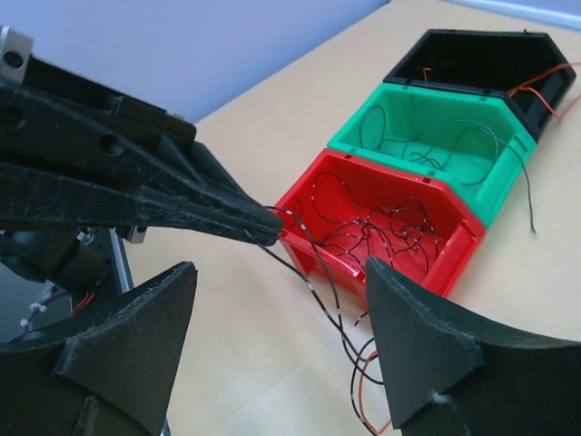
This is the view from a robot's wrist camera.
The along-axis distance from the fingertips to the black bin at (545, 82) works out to 29.9 centimetres.
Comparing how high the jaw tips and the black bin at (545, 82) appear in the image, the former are lower.
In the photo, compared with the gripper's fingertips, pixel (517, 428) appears lower.
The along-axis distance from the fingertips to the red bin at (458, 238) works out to 11.0 centimetres.
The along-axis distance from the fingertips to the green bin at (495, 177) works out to 17.1 centimetres.
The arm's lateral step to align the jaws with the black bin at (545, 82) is 29.6 centimetres to the right.
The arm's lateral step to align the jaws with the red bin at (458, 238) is 15.4 centimetres to the right.
